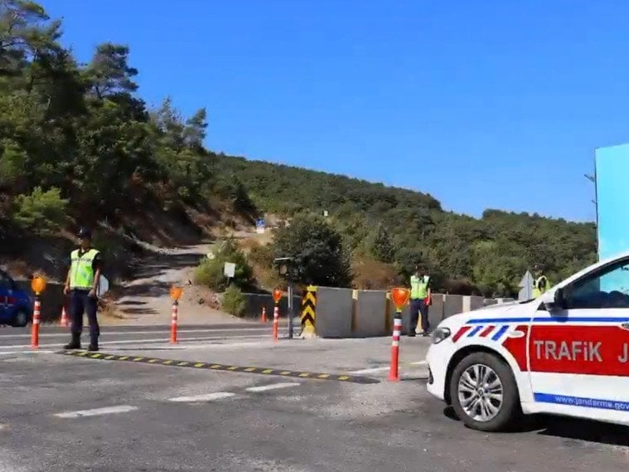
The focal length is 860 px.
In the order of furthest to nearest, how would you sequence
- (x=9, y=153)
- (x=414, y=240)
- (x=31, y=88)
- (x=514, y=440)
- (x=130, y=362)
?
(x=414, y=240) → (x=31, y=88) → (x=9, y=153) → (x=130, y=362) → (x=514, y=440)

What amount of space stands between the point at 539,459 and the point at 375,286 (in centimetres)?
4879

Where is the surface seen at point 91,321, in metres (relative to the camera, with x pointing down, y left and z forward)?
(1.21, 3.16, 12.29)

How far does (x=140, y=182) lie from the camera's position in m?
62.0

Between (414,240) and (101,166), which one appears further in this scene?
(414,240)

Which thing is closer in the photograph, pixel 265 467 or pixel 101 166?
pixel 265 467

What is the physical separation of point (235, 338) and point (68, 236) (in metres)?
25.6

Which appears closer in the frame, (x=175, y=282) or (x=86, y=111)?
(x=175, y=282)

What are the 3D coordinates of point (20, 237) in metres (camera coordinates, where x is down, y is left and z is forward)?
(0.07, 13.01, 38.39)

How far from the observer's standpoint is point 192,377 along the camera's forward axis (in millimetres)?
9983

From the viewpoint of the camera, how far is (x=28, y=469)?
5.25 m

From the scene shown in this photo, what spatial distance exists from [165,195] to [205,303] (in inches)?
1019

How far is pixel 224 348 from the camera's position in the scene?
14744mm

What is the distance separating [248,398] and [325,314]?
1180cm

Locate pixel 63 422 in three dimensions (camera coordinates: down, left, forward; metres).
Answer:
(1.47, 1.98, 6.84)

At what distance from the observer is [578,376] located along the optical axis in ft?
20.8

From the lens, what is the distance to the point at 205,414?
24.4 ft

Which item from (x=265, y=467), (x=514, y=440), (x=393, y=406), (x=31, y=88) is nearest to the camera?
(x=265, y=467)

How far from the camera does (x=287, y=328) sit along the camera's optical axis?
26.1m

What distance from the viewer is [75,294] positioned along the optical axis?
40.1ft

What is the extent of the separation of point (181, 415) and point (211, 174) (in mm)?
68517

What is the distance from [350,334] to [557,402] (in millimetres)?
14980

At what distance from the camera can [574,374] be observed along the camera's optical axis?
6373 millimetres
